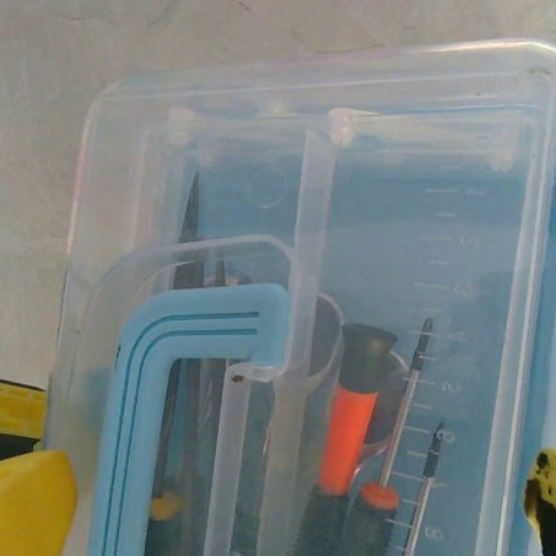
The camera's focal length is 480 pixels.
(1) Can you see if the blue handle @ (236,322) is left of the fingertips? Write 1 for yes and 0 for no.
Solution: 1
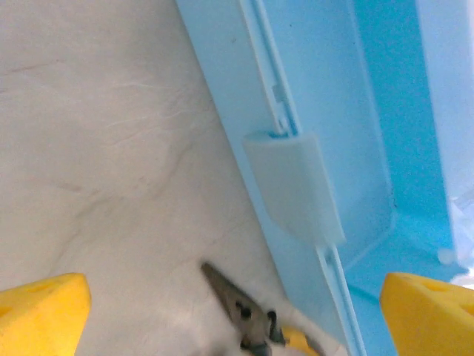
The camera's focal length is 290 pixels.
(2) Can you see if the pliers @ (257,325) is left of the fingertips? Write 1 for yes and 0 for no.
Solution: 0
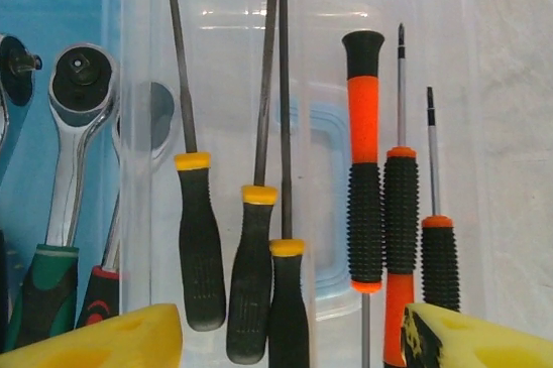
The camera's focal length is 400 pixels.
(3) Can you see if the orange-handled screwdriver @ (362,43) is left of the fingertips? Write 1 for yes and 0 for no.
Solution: 0
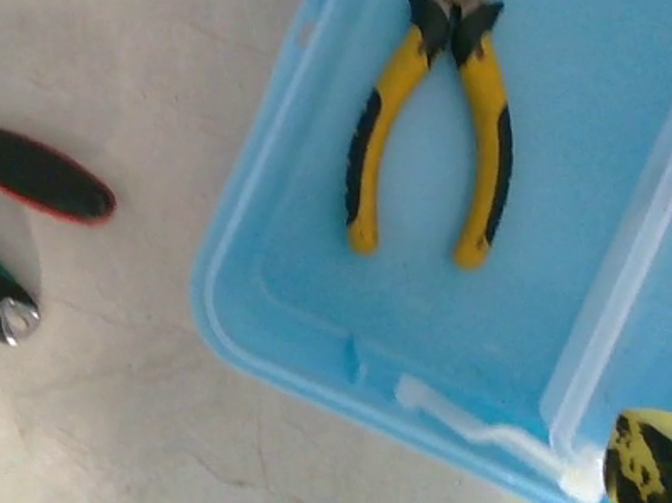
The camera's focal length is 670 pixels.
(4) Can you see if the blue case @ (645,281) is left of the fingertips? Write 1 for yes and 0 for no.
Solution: 0
